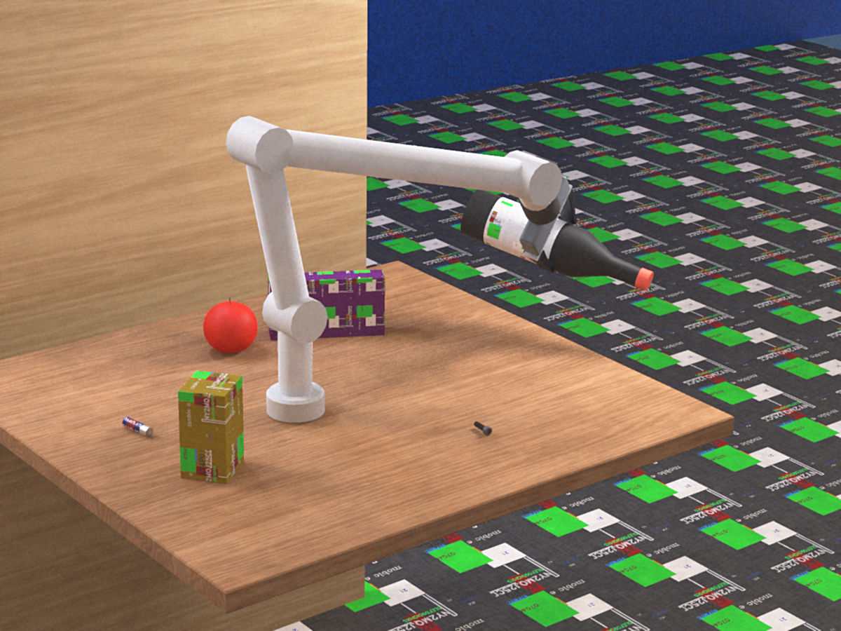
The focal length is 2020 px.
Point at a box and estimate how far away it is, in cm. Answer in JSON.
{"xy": [211, 426], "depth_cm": 260.6}
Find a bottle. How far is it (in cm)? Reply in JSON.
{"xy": [559, 247], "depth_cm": 305.0}
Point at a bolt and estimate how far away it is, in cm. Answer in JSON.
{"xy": [483, 428], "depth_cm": 277.8}
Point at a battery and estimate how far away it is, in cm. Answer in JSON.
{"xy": [137, 427], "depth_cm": 276.4}
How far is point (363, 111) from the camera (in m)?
3.42
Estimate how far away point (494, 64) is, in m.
7.10
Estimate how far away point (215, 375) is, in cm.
264.7
